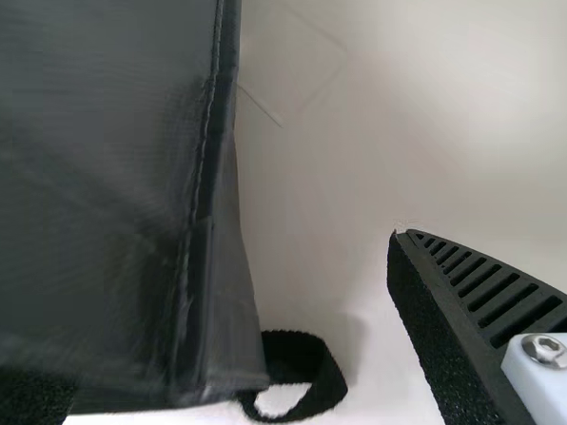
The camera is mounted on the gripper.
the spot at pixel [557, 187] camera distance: 14 cm.
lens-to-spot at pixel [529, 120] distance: 15 cm.
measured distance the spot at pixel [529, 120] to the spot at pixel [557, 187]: 3 cm.
